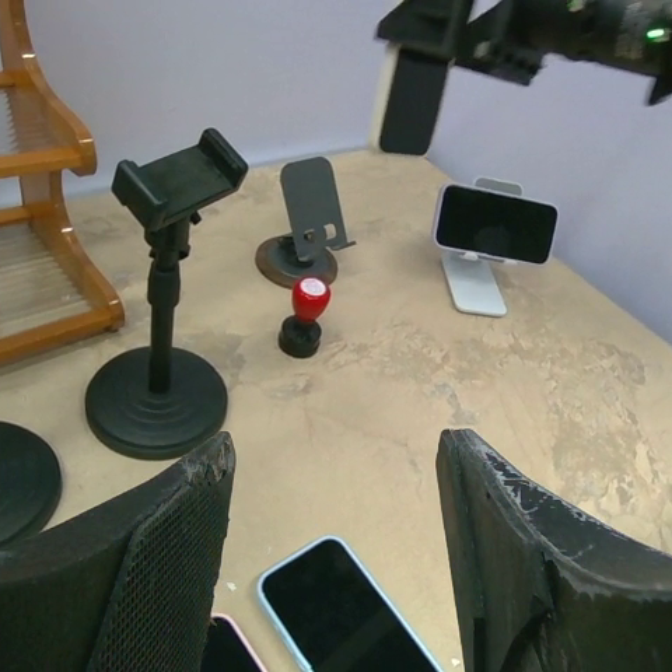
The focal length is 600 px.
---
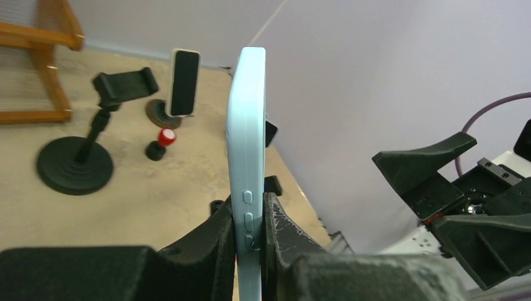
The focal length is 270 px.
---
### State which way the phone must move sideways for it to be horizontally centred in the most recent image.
right

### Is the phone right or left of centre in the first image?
right

